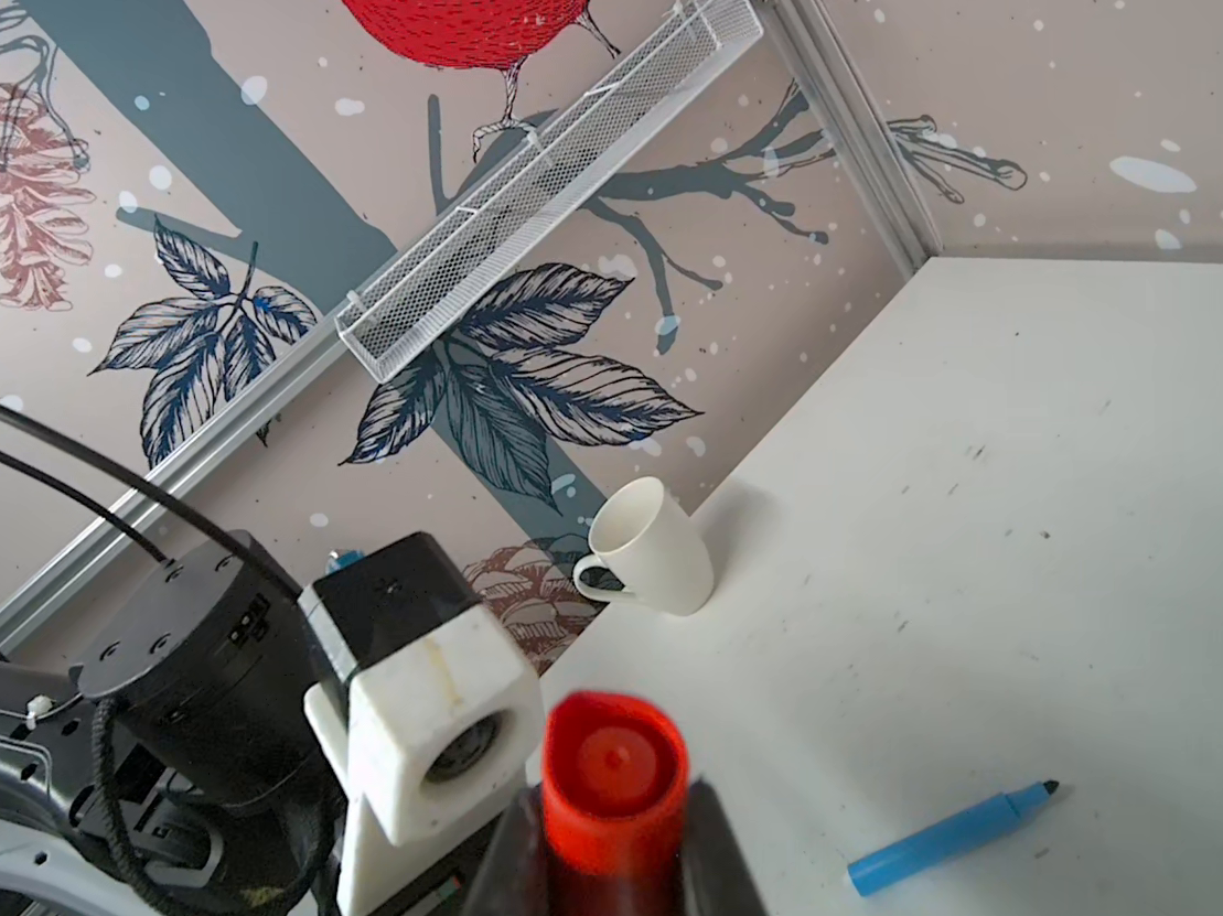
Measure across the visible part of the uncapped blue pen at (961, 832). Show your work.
True size ~ 11.7 cm
Edges: (852, 882), (1058, 789)
Apparent size = sqrt((1058 - 852)**2 + (882 - 789)**2) = 226 px
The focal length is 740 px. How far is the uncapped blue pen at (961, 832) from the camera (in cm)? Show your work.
Depth = focal length * true size / apparent size = 740 * 11.7 / 226 = 38.3 cm
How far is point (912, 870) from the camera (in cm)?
40.1
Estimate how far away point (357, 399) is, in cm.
70.4
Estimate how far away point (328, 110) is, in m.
0.653
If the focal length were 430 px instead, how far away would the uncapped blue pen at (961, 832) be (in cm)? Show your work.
Depth = focal length * true size / apparent size = 430 * 11.7 / 226 = 22.3 cm
